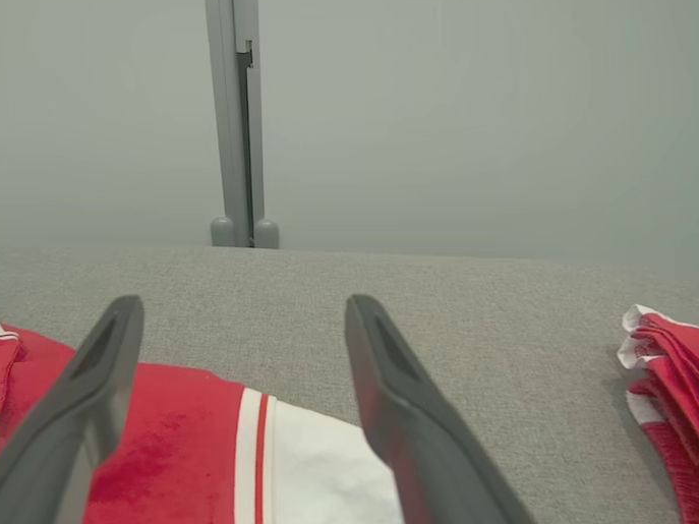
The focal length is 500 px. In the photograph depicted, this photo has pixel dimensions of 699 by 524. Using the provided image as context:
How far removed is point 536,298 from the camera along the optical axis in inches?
16.93

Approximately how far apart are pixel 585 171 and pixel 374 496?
2.115ft

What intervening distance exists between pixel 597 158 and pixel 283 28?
44.9 centimetres

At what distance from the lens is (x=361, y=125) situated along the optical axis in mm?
714

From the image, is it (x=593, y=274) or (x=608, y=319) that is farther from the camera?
(x=593, y=274)

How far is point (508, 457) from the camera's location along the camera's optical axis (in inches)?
11.30

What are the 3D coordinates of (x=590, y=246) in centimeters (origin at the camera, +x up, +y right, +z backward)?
(2.3, 33.7, -81.7)

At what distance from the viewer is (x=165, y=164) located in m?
0.742

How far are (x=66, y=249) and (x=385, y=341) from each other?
45.3 centimetres

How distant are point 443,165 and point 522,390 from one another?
467 millimetres

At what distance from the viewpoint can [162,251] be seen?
0.458 m

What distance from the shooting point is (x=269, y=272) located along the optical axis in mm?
431

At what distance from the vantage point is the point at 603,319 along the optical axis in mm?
412

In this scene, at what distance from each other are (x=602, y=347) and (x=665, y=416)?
69 mm

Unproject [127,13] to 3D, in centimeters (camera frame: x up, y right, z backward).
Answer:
(33.9, -29.7, -62.7)

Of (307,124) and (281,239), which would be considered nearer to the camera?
(307,124)

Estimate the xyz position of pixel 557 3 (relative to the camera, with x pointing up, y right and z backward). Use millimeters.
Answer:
(301, 234, -643)

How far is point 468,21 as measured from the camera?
649 mm

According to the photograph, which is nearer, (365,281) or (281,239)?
(365,281)

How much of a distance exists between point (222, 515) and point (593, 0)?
0.682 m

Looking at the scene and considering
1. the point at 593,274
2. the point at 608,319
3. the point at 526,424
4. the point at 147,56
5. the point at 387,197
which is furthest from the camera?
the point at 387,197

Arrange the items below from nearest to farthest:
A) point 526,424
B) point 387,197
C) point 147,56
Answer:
point 526,424, point 147,56, point 387,197

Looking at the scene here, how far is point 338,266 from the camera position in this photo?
0.453 meters
